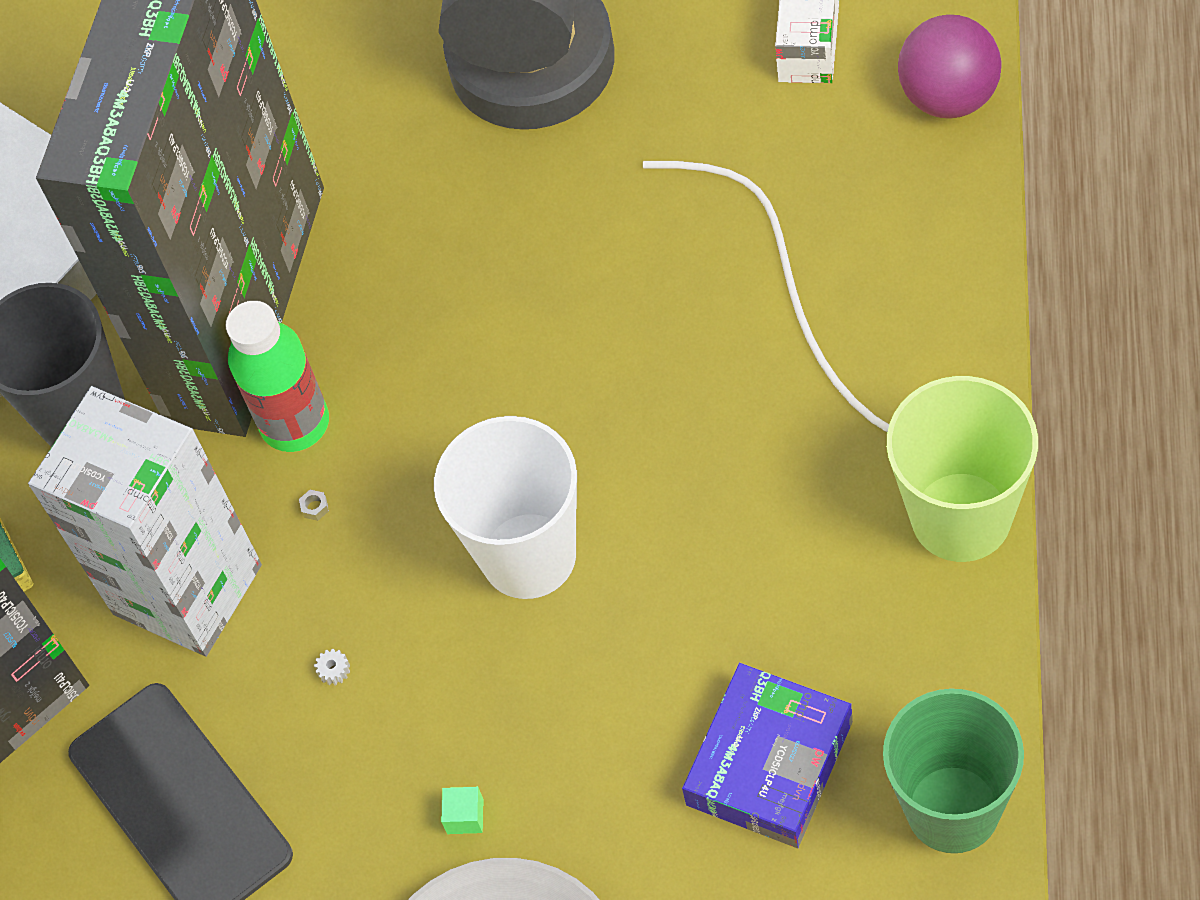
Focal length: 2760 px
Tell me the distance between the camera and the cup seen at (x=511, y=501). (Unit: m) 1.70
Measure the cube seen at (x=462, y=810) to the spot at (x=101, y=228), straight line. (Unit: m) 0.39
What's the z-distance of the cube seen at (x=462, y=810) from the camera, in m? 1.61
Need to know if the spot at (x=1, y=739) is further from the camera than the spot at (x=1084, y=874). No.
